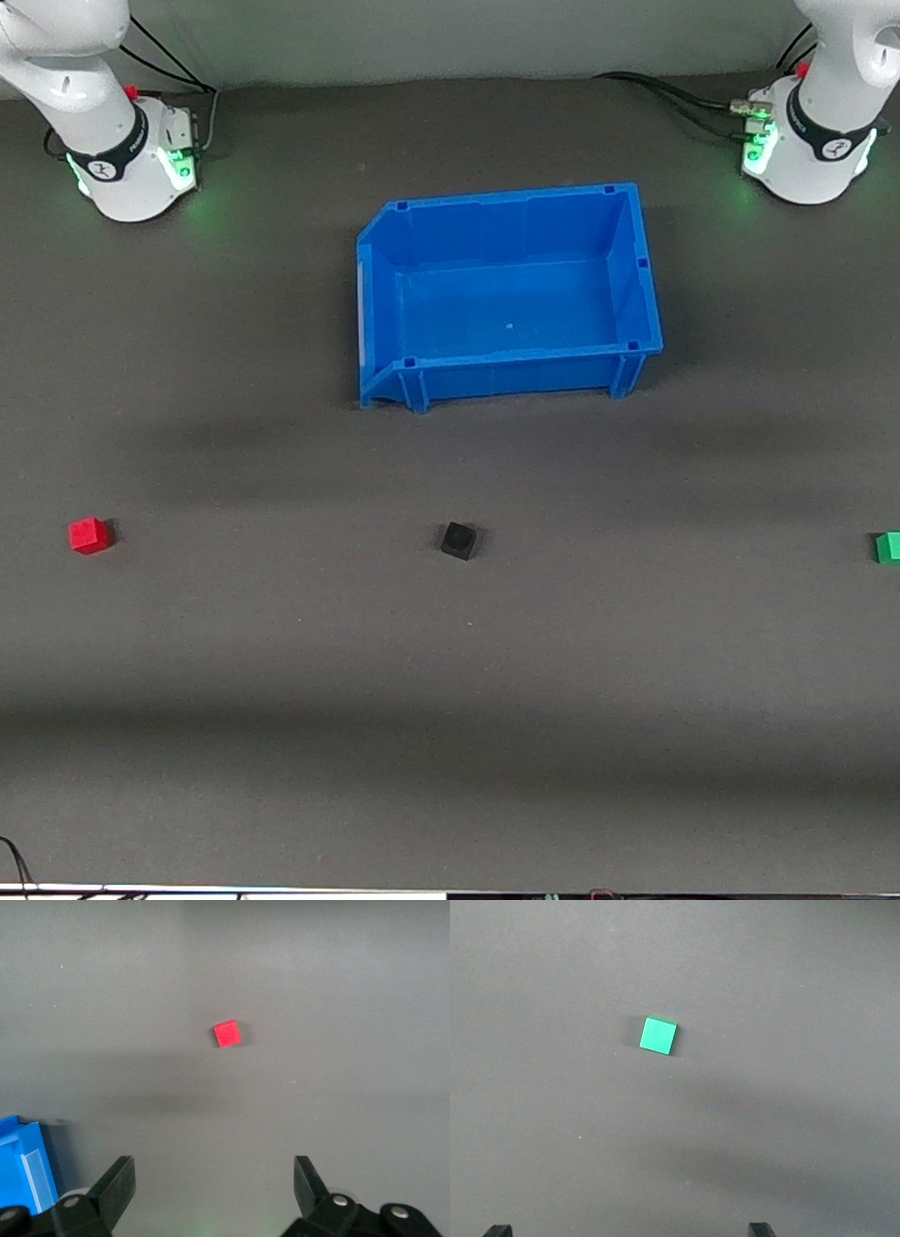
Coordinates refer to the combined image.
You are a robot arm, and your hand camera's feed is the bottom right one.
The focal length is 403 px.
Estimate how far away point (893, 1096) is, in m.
0.500
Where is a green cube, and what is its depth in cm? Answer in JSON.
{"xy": [659, 1036], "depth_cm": 48.9}
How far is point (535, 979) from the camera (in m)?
0.491
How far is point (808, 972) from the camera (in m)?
0.467
